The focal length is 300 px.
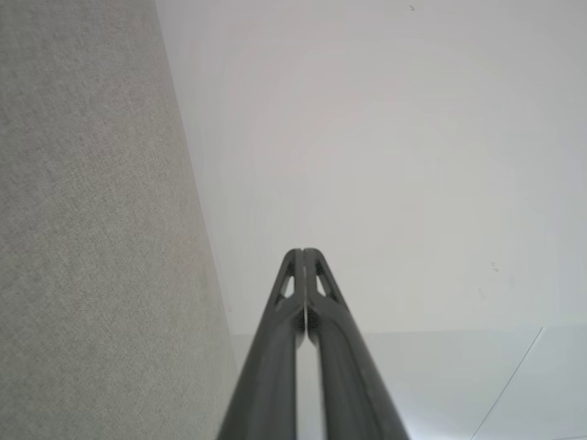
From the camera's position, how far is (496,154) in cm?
54.5

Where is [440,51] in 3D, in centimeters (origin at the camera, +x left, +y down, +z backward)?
(-23.6, -27.1, -46.5)

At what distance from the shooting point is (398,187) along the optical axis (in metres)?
0.604

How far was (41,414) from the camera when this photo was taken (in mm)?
167

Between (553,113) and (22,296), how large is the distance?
716 millimetres

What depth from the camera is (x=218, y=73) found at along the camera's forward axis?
49.8 cm

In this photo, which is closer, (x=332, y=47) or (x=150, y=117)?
(x=150, y=117)

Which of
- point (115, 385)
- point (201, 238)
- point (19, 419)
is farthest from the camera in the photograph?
point (201, 238)

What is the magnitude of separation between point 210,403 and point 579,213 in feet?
2.546

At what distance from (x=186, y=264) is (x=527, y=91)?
59.5cm

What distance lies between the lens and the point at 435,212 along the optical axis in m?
0.627

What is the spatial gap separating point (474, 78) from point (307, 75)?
278 mm

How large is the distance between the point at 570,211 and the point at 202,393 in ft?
2.486

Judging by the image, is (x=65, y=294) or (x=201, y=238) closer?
(x=65, y=294)

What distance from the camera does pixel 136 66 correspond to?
0.255 metres

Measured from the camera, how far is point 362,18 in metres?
0.446

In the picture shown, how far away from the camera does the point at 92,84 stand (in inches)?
7.94

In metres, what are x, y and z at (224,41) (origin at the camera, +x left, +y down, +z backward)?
(0.110, -0.284, -0.472)

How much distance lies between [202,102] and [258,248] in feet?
1.100

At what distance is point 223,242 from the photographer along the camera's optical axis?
0.704 meters

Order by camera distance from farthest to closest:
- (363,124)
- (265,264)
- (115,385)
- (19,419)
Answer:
1. (265,264)
2. (363,124)
3. (115,385)
4. (19,419)

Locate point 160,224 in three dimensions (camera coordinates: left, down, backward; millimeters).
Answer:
(126, 4, -293)

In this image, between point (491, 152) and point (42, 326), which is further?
point (491, 152)
